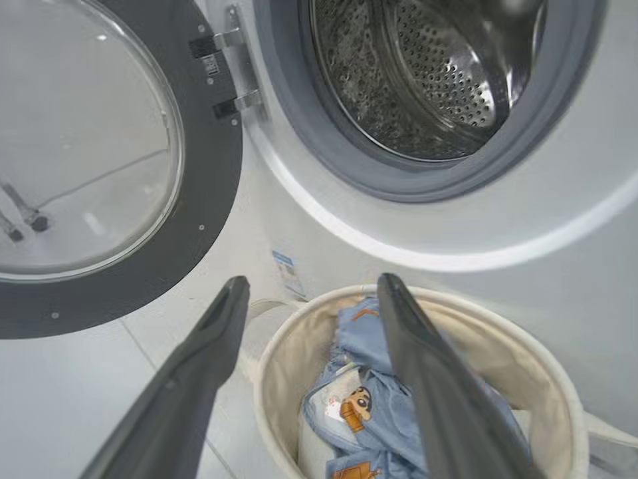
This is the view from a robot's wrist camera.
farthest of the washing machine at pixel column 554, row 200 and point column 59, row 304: point column 59, row 304
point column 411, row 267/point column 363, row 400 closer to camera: point column 363, row 400
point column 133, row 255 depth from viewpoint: 40.0 cm
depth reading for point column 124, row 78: 34.5 cm
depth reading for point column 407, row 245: 41.3 cm
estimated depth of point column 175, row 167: 40.7 cm
